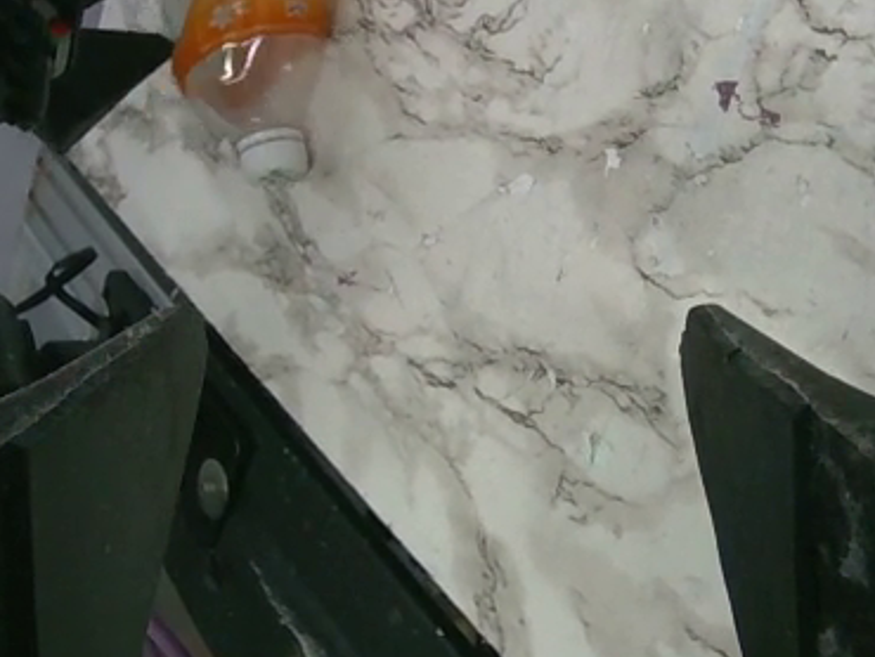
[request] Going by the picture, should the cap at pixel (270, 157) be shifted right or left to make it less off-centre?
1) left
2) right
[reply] 2
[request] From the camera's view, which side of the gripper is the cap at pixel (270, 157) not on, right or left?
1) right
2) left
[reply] 1
